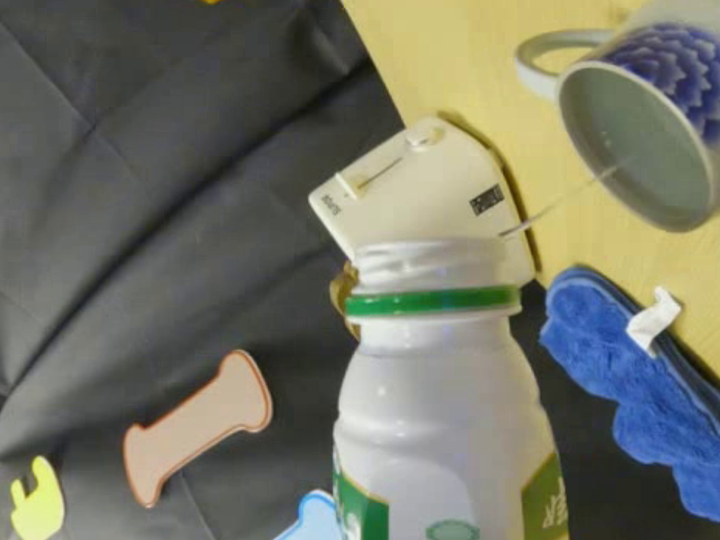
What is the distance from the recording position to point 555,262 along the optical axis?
48.7 cm

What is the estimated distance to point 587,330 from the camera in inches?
16.09

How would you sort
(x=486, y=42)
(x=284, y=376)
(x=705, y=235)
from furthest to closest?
1. (x=284, y=376)
2. (x=486, y=42)
3. (x=705, y=235)

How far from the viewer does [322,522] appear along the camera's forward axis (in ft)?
1.768

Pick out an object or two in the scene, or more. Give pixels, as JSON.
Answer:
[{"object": "white-and-blue teapot", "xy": [706, 118]}]

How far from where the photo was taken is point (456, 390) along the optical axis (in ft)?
0.310

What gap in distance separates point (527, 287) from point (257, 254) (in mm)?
419

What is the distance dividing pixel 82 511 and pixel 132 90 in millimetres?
820

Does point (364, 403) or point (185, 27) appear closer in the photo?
point (364, 403)

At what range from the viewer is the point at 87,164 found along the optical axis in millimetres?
662

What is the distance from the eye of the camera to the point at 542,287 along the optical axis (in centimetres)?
58.9

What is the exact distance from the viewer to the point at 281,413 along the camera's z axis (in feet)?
2.104

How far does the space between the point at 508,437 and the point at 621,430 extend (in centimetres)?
41.5

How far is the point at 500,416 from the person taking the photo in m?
0.093

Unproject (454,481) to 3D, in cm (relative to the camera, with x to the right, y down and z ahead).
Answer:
(1.8, 4.7, 8.7)

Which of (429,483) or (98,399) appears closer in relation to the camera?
(429,483)

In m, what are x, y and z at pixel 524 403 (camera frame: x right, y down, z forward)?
(0.034, 0.031, 0.096)

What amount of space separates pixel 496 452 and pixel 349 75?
747mm
